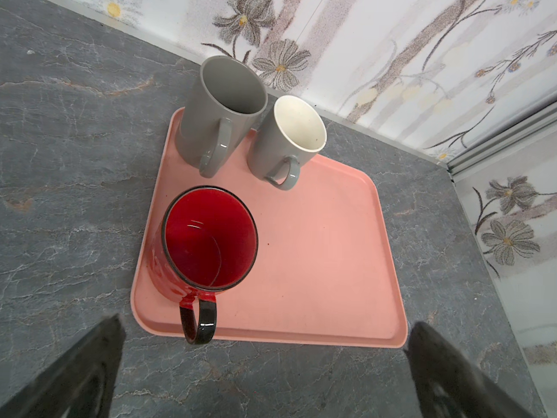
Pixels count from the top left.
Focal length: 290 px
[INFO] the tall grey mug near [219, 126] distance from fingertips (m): 0.22
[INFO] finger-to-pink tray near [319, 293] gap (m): 0.31
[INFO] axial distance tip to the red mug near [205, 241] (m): 0.20
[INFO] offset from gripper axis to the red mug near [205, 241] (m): 0.06 left, then 0.13 down
